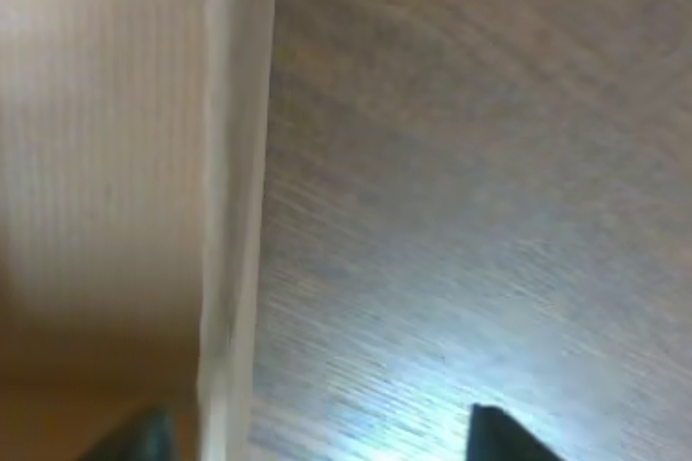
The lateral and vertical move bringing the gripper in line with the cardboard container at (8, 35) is 0.09 m to the left and 0.05 m up.
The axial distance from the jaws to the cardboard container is 0.10 m.
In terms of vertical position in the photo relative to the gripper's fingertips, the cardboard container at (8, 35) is further up.
